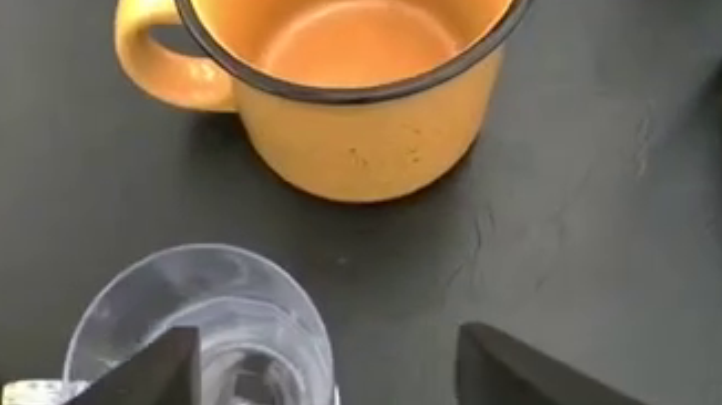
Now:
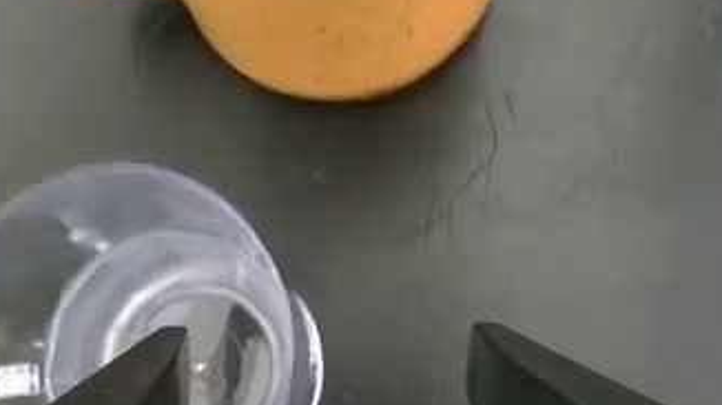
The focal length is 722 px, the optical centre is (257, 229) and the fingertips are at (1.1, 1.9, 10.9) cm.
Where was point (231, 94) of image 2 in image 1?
[274, 194]
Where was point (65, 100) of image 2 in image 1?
[135, 189]
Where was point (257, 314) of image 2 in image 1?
[290, 367]
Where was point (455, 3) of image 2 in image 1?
[450, 139]
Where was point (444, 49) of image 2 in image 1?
[440, 169]
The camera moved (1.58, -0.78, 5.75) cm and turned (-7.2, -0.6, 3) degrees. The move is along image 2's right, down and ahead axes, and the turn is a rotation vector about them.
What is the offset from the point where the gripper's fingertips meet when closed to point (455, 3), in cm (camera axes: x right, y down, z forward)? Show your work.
Match in image 1: (450, 139)
Lens distortion: small
Without the rotation = (450, 139) rotated by (7.2, 0.6, -3) degrees = (456, 34)
Parallax in y = 34 − 3 = 31 px
Pixels from centre = 34 − 229 = -195 px
Depth = (focal length × move down − pixels from centre × move ahead) / parallax = (722 × (-0.78) − (-195) × 5.75) / 31 = (-563.16 − (-1121.25)) / 31 = 558.09 / 31 = 18.0 cm
Right of the camera = (x − centre x) × depth / focal length = (455 − 257) × 18.0 / 722 = 4.9 cm
Down from the camera = (y − centre y) × depth / focal length = (3 − 229) × 18.0 / 722 = -5.6 cm
From the fingertips = (right, down, depth) − fingertips = (4.9, -5.6, 18.0) − (1.1, 1.9, 10.9) = (3.8, -7.5, 7.1) cm
Between the fingers? no
